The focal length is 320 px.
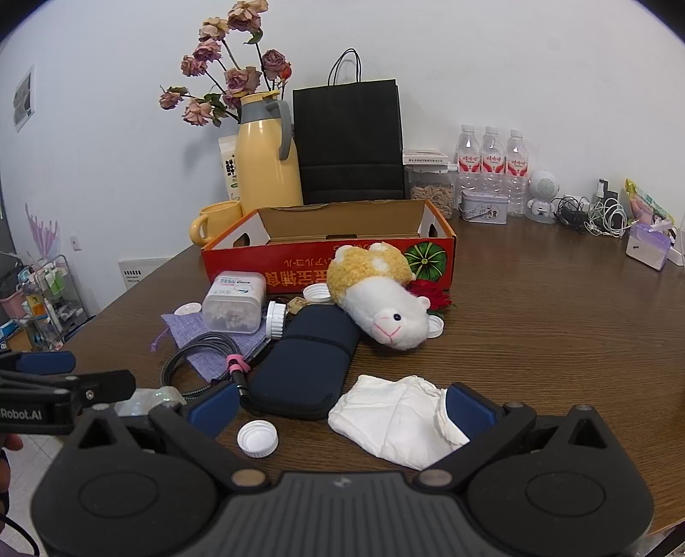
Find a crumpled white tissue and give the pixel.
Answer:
(398,418)

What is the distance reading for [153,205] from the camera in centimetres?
98.4

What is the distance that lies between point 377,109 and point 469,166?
0.841 ft

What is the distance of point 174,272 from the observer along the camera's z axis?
1.755 feet

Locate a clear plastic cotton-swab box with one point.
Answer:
(233, 302)

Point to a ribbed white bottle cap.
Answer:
(258,438)

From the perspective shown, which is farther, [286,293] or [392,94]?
[392,94]

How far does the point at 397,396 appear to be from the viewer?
237mm

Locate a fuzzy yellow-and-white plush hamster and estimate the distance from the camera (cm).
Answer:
(381,300), 27.5 cm

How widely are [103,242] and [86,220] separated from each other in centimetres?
16.6

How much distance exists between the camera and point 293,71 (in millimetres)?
671

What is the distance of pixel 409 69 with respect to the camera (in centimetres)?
61.3

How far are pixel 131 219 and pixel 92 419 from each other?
1.316m

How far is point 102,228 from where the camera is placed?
109.9 cm

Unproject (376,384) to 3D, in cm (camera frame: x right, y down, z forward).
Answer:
(2.6, 6.1, 25.2)

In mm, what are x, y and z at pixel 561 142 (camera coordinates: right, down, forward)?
(566, -433, 601)

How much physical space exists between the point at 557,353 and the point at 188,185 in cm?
108.5

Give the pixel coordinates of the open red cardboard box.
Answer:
(325,259)

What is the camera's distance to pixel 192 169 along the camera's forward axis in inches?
34.84

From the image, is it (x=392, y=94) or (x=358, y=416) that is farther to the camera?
(x=392, y=94)

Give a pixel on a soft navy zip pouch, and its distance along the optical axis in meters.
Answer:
(303, 364), 0.255 meters

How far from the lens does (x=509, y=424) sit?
74mm

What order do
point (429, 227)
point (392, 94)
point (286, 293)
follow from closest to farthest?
point (286, 293) → point (429, 227) → point (392, 94)
